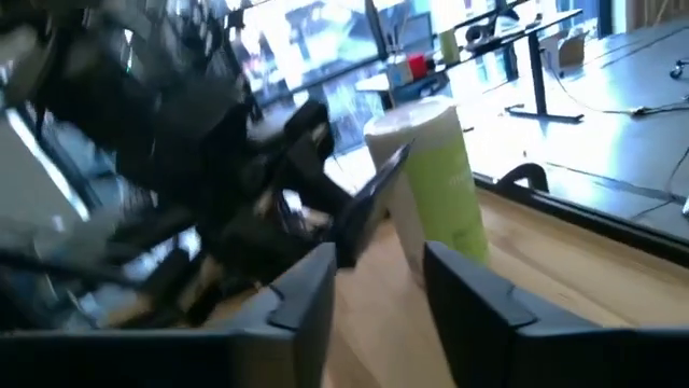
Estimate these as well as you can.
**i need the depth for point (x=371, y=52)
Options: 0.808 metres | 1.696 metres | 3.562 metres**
3.562 metres

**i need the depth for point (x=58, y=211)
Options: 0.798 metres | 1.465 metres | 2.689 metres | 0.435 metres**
2.689 metres

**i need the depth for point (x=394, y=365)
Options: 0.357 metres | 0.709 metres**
0.357 metres

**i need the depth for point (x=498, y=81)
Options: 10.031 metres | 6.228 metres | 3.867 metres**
3.867 metres

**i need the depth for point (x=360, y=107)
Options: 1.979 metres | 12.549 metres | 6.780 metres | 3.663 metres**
3.663 metres

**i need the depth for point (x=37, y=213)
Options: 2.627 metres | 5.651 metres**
2.627 metres

